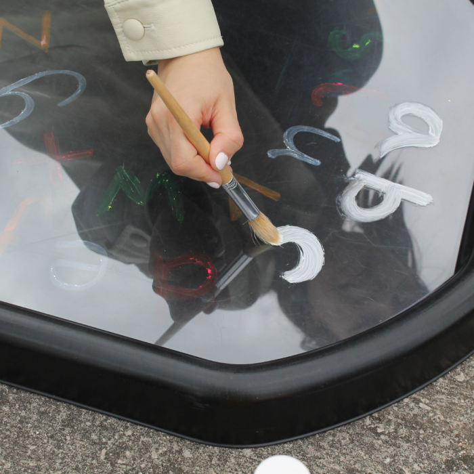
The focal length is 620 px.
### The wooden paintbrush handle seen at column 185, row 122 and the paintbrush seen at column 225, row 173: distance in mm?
76mm.

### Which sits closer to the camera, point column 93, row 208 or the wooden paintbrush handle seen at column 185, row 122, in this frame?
The wooden paintbrush handle seen at column 185, row 122.

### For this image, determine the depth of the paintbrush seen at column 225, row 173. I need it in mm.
568mm.

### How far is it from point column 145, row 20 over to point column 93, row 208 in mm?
191mm.

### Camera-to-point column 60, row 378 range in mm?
573mm.

